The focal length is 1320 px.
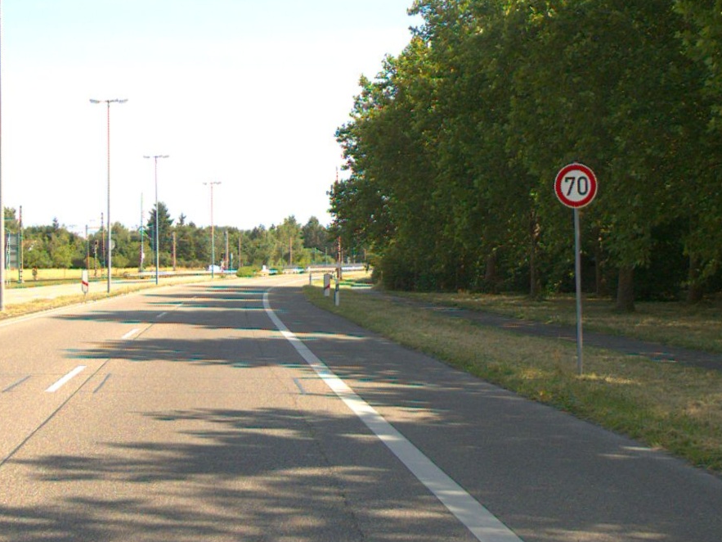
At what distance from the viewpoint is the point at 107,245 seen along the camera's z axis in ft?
235

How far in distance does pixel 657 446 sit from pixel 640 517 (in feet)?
11.7

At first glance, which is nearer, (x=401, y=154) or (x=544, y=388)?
(x=544, y=388)

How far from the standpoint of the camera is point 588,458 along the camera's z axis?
11.2 metres

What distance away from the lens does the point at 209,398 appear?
15499 mm

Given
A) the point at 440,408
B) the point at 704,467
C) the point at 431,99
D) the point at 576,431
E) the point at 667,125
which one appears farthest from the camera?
the point at 431,99

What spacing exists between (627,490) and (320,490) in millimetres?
2238

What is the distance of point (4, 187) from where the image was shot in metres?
40.2

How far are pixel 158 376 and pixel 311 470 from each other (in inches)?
344

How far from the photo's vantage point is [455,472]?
33.9ft

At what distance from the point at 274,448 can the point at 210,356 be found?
11.5 metres

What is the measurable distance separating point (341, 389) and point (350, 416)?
3.00 metres

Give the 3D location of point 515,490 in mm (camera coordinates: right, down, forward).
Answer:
(1094, 1489, 9583)

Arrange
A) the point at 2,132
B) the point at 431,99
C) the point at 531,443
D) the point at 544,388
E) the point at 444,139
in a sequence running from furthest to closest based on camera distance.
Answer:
the point at 444,139 > the point at 431,99 > the point at 2,132 > the point at 544,388 > the point at 531,443

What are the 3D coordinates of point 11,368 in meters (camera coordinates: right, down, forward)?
(-5.23, 1.39, 19.45)

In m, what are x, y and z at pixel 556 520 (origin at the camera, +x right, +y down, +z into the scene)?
(1.21, 1.48, 8.40)

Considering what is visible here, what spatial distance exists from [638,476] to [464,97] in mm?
40881

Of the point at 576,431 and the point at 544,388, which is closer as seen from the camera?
the point at 576,431

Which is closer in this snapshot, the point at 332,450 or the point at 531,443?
the point at 332,450

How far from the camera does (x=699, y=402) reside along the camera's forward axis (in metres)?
15.5

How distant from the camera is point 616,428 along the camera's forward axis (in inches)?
526

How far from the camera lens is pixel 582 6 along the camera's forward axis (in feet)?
100

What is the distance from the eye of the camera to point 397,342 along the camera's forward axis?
2792 cm
